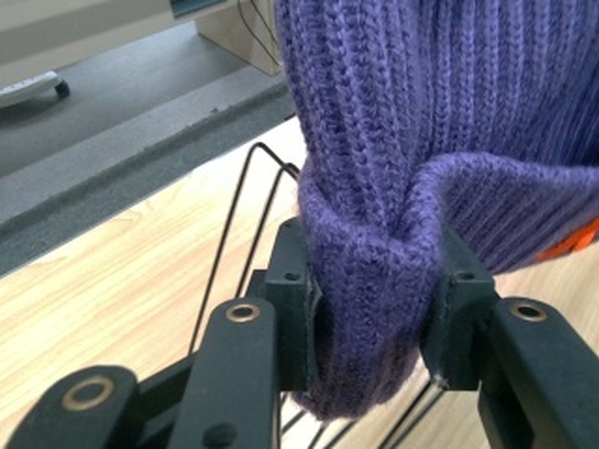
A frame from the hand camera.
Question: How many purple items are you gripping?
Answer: You are gripping one purple item.

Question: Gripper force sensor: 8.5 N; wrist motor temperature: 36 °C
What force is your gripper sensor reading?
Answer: 8.5 N

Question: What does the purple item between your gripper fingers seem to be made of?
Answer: Ribbed knitted yarn

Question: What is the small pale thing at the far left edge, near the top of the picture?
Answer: It looks like part of a chair's base with a dark caster wheel.

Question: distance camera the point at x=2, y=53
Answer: Measured from the camera, the point at x=2, y=53 is 108.1 centimetres away.

